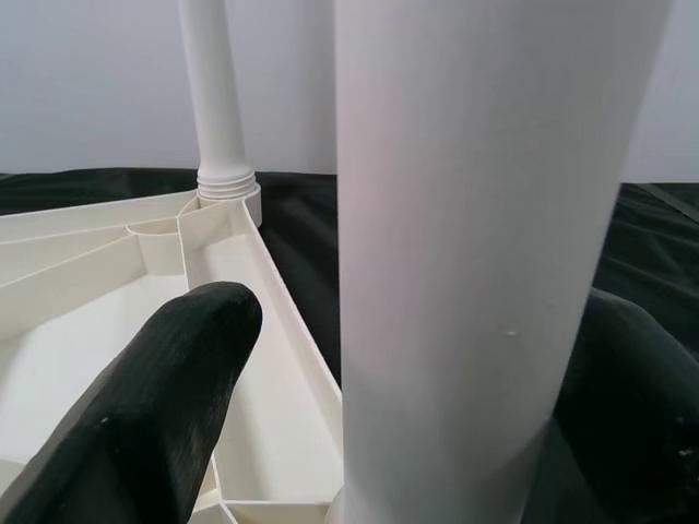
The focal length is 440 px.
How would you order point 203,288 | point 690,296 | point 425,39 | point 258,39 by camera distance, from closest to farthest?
point 425,39 < point 203,288 < point 690,296 < point 258,39

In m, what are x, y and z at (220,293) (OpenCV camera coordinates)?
(-0.025, 0.007, 0.085)

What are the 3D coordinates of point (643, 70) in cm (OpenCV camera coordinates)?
(2.8, -1.8, 4.1)

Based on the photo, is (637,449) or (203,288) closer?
(637,449)

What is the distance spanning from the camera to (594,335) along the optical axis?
0.071m

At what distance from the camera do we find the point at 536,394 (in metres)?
0.062

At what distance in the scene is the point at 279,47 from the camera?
495 millimetres

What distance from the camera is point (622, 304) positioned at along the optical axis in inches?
2.89

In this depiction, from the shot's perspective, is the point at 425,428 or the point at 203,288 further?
the point at 203,288

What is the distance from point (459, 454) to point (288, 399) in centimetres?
18.7

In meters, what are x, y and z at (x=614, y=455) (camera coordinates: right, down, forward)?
(0.040, 0.030, 0.066)

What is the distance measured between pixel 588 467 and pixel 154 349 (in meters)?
0.069

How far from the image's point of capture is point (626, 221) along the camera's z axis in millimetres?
478

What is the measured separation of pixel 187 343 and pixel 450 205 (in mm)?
46

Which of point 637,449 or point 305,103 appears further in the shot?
point 305,103

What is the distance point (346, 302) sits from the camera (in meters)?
0.065

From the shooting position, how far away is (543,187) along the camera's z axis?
0.045 metres

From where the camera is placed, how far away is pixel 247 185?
415 millimetres

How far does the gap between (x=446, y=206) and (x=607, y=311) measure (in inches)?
1.67

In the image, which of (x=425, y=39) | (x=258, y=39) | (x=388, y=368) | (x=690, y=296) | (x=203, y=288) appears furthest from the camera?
(x=258, y=39)

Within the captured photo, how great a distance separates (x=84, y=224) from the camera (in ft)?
1.153

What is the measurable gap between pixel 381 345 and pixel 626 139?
0.038 metres

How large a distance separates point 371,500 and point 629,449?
0.134 feet
